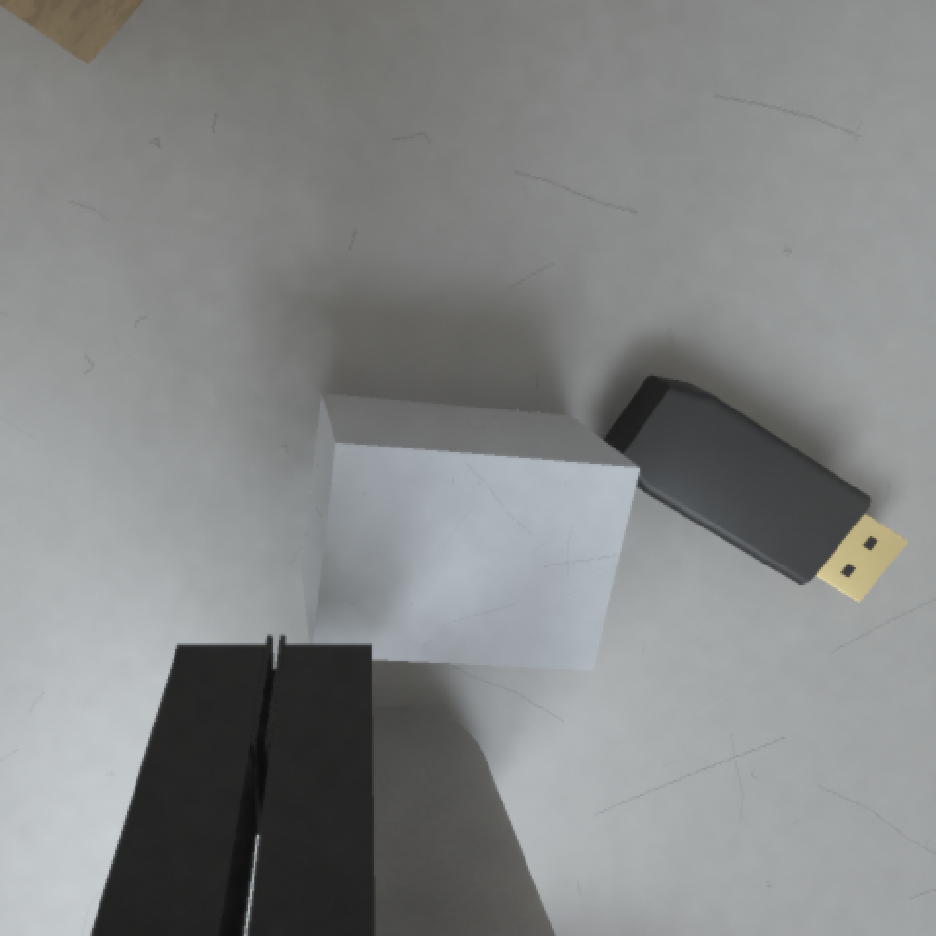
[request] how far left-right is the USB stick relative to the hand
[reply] 6.6 cm to the right
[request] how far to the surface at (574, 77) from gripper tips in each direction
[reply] 3.7 cm to the right, 6.2 cm up and 4.6 cm forward
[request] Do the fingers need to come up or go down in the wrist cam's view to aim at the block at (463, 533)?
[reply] up
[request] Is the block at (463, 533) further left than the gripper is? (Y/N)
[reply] N
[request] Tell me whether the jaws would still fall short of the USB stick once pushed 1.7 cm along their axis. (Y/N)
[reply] Y
